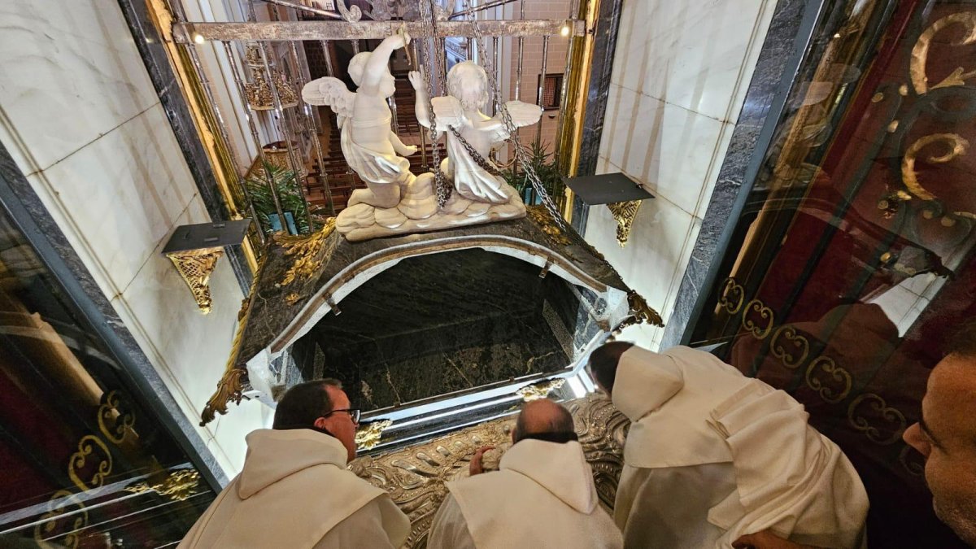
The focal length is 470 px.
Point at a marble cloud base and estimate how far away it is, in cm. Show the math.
Pixel: (421, 212)
Opposite edges: (336, 220), (523, 204)
Apparent size = sqrt((523 - 336)**2 + (220 - 204)**2) = 188 px
True size ~ 79.2 cm
Distance = focal length * true size / apparent size = 470 * 79.2 / 188 = 198.0 cm
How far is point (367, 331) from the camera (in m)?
2.26
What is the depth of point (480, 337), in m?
2.36
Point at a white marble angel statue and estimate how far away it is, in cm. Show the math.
Pixel: (368, 124)
Opposite edges: (356, 54), (381, 206)
Apparent size = sqrt((381 - 356)**2 + (206 - 54)**2) = 154 px
True size ~ 59.5 cm
Distance = focal length * true size / apparent size = 470 * 59.5 / 154 = 181.6 cm
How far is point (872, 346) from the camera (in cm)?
135.3
